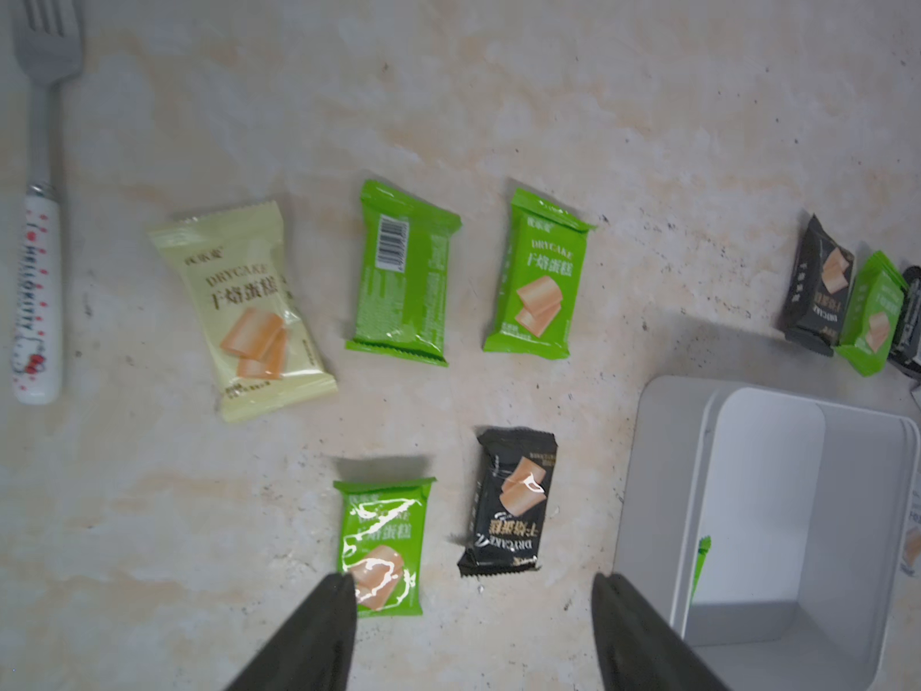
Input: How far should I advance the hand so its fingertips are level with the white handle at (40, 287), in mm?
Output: 95 mm
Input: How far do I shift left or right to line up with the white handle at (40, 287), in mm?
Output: 176 mm to the left
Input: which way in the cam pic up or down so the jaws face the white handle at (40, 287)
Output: up
